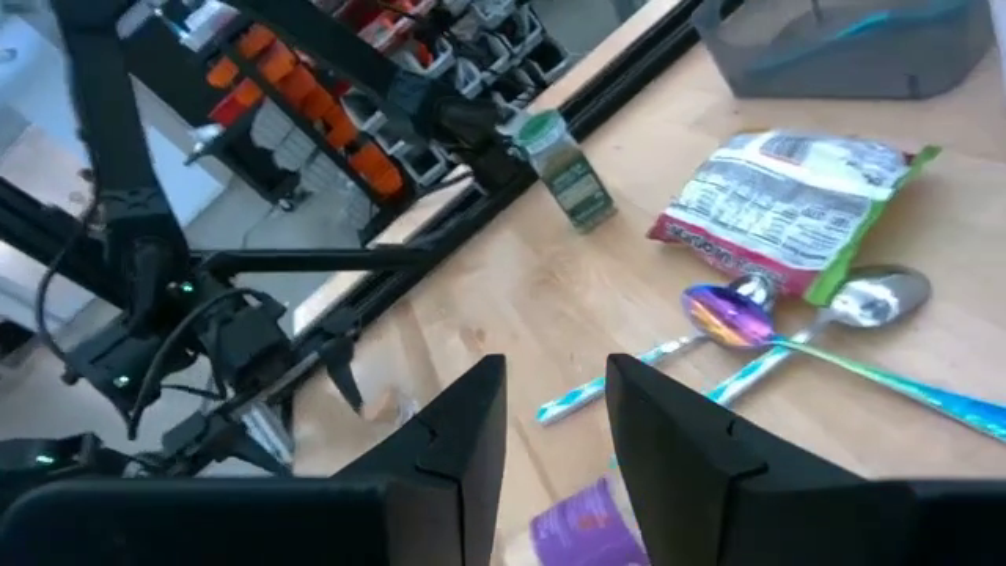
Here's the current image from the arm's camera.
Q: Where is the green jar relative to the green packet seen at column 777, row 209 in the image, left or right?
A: Left.
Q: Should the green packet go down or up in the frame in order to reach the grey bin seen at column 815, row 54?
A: Up.
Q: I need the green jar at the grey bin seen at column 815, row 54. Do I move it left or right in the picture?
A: Right.
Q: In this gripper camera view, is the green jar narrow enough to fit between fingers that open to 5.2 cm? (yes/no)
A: Yes.
